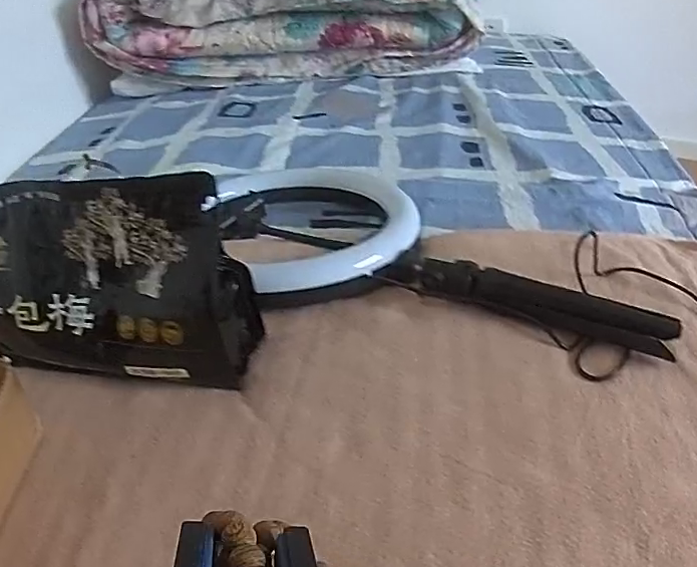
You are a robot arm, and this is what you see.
How far off is the surface at column 501, row 346 from whoever took this picture? I need it in m.
Answer:
Maybe 0.440 metres.
How far off is the surface at column 424, row 3 from whoever took this picture? I need it in m.
Answer:
Maybe 1.000 metres.
How far off is the surface at column 293, row 41 from whoever took this picture? I need it in m.
Answer:
Maybe 1.056 metres.
